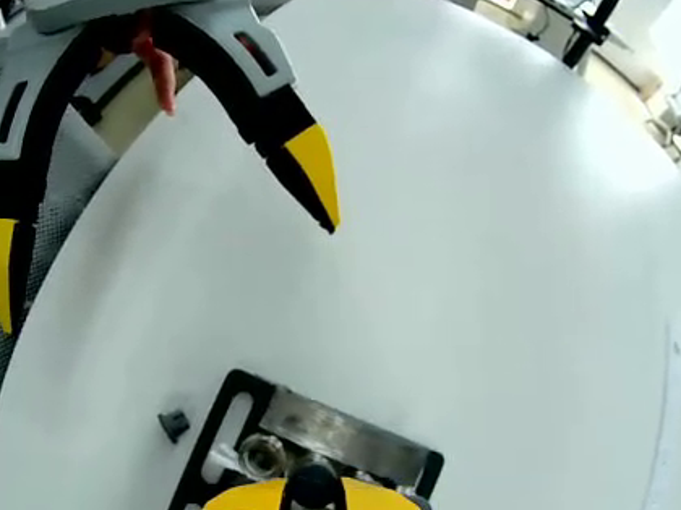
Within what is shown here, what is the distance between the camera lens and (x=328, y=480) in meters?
0.103

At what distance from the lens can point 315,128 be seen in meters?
0.148

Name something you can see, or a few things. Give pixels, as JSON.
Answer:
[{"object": "dark rubber stopper", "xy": [313, 484]}]

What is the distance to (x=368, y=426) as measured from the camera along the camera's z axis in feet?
0.474

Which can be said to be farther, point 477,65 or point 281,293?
point 477,65

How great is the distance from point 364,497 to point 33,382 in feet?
0.748

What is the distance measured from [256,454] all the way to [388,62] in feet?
1.242

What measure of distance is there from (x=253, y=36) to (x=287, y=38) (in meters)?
0.258

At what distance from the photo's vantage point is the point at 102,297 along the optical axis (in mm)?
187

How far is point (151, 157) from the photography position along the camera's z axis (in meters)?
0.238

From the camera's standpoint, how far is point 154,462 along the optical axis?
0.151 meters

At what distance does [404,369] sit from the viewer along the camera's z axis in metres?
0.200

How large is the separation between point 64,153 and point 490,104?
412mm

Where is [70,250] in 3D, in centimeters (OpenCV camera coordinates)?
(-19.5, -1.3, 19.6)

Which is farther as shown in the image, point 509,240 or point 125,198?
point 509,240

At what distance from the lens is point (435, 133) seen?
29.5 cm

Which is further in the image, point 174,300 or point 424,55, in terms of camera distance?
point 424,55

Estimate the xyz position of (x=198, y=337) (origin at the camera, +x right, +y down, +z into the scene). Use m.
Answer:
(-0.084, 0.048, 0.188)
